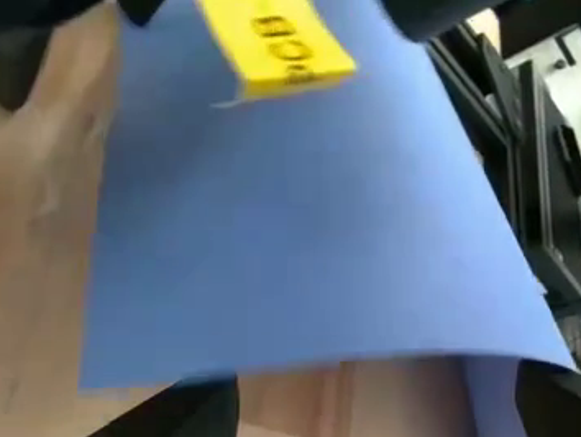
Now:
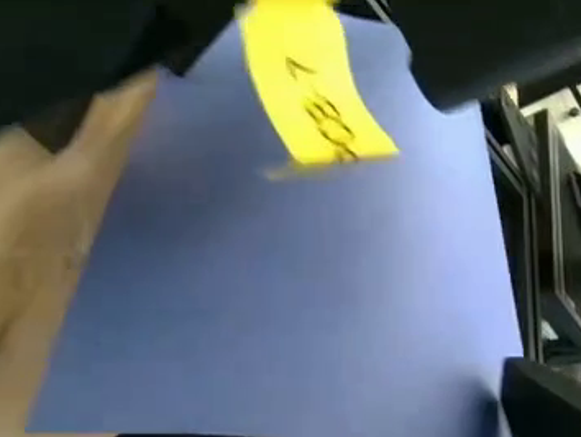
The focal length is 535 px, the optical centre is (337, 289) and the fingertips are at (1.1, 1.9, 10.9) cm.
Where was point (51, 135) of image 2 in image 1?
[5, 91]
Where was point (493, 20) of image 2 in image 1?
out of view
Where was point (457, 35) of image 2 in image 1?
out of view
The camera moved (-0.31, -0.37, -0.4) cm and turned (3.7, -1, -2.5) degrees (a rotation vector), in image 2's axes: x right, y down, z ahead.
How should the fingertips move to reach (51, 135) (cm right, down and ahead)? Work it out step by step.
Match in image 1: (5, 91)
Lens distortion: small, but there's too little parallax to triangulate reliably
Depth ≈ 13.9 cm
Right of the camera = (x - centre x) * depth / focal length = (51 - 337) * 13.9 / 535 = -7.4 cm
Down from the camera = (y - centre y) * depth / focal length = (135 - 289) * 13.9 / 535 = -4.0 cm
Offset = (right, down, depth) - fingertips = (-7.4, -4.0, 13.9) - (1.1, 1.9, 10.9) = (-8.5, -5.9, 3.0) cm
Would the fingertips close on that exact spot? no
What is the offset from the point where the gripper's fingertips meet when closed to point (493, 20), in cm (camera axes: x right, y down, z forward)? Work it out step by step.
Match in image 1: out of view, so can't triangulate
Depth ≈ 9.2 cm
Right of the camera = (x - centre x) * depth / focal length = (493 - 337) * 9.2 / 535 = 2.7 cm
Down from the camera = (y - centre y) * depth / focal length = (20 - 289) * 9.2 / 535 = -4.6 cm
Offset = (right, down, depth) - fingertips = (2.7, -4.6, 9.2) - (1.1, 1.9, 10.9) = (1.6, -6.5, -1.7) cm
Would the fingertips close on that exact spot? no
